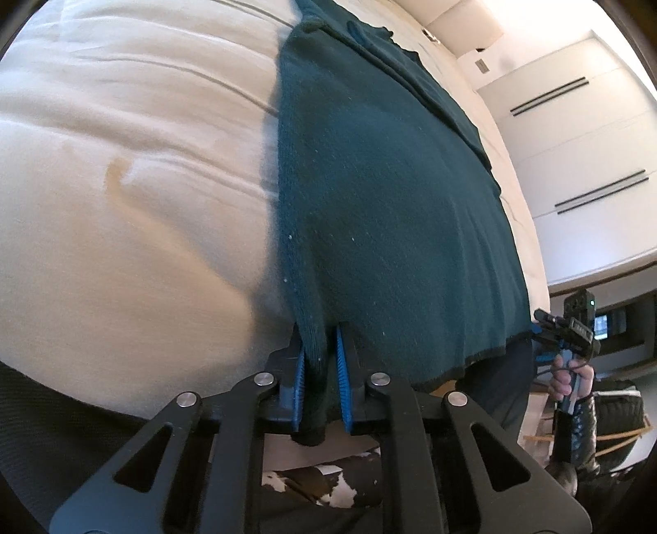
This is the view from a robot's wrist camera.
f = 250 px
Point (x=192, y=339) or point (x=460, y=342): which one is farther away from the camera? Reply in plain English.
Point (x=460, y=342), I'd say.

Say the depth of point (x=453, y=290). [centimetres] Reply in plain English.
I'd say 18.2cm.

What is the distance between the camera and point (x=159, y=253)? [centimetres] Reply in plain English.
8.6cm or so.

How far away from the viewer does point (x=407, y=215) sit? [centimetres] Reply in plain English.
Looks like 16.9cm.

